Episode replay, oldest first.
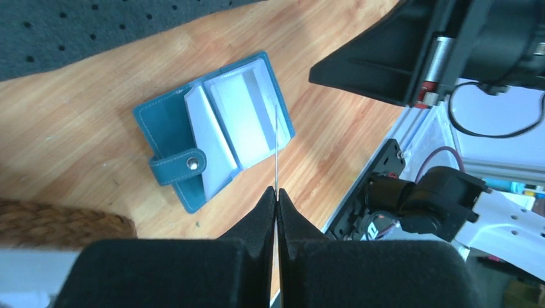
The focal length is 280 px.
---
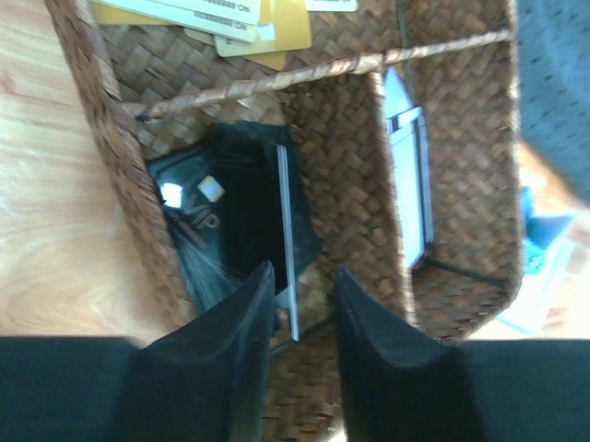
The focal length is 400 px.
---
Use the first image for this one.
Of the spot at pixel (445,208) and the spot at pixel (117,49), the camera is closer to the spot at pixel (117,49).
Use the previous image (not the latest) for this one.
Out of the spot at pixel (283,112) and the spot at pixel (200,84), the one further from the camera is the spot at pixel (283,112).
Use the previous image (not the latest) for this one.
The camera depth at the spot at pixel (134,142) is 23.7 cm.
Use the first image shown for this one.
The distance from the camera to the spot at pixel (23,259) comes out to 18.0 cm.
